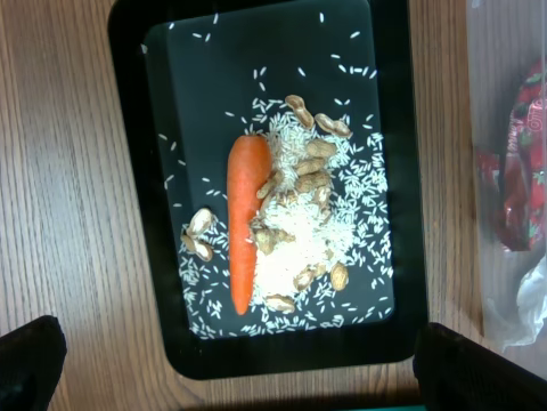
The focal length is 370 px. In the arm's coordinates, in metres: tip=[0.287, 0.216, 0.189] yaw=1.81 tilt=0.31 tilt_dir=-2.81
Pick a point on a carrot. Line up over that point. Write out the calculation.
Carrot: at (251, 158)
Spot straight below the gripper: (246, 220)
Error right in the image ≈ 0.003 m
Error up in the image ≈ 0.043 m
Image right, in the arm's axes = (cos(yaw), sin(yaw)) = (cos(1.81), sin(1.81)) = (-0.237, 0.972)
Image up, in the arm's axes = (-sin(yaw), cos(yaw)) = (-0.972, -0.237)
Move = error right × image right + error up × image up = 0.003 × (-0.237, 0.972) + 0.043 × (-0.972, -0.237) = (-0.043, -0.007) m
Goal = tip + move = (0.287, 0.216) + (-0.043, -0.007) = (0.244, 0.209) m
Distance to move = √((-0.043)² + (-0.007)²) = 0.044 m
Lined up before moving (within 0.02 m)? 0.044 ≥ 0.02, so no
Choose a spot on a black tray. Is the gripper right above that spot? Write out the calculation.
Black tray: at (359, 344)
Spot straight below the gripper: (246, 220)
Error right in the image ≈ 0.091 m
Error up in the image ≈ -0.100 m
Image right, in the arm's axes = (cos(yaw), sin(yaw)) = (cos(1.81), sin(1.81)) = (-0.237, 0.972)
Image up, in the arm's axes = (-sin(yaw), cos(yaw)) = (-0.972, -0.237)
Move = error right × image right + error up × image up = 0.091 × (-0.237, 0.972) + (-0.100) × (-0.972, -0.237) = (0.076, 0.112) m
Goal = tip + move = (0.287, 0.216) + (0.076, 0.112) = (0.363, 0.328) m
Distance to move = √(0.076² + 0.112²) = 0.135 m
Lined up (within 0.02 m)? 0.135 ≥ 0.02, so no
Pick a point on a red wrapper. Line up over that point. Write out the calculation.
Red wrapper: at (521, 220)
Spot straight below the gripper: (246, 220)
Error right in the image ≈ 0.178 m
Error up in the image ≈ 0.007 m
Image right, in the arm's axes = (cos(yaw), sin(yaw)) = (cos(1.81), sin(1.81)) = (-0.237, 0.972)
Image up, in the arm's axes = (-sin(yaw), cos(yaw)) = (-0.972, -0.237)
Move = error right × image right + error up × image up = 0.178 × (-0.237, 0.972) + 0.007 × (-0.972, -0.237) = (-0.049, 0.171) m
Goal = tip + move = (0.287, 0.216) + (-0.049, 0.171) = (0.238, 0.387) m
Distance to move = √((-0.049)² + 0.171²) = 0.178 m
Lined up before moving (within 0.02 m)? 0.178 ≥ 0.02, so no
